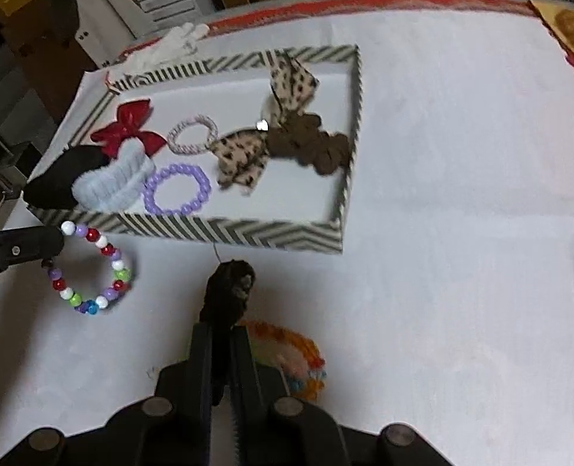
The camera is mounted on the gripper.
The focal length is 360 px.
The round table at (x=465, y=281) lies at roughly twenty-two centimetres from the camera.
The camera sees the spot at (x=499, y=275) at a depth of twenty-two centimetres.
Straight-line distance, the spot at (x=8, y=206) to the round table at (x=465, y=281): two hundred forty-four centimetres.
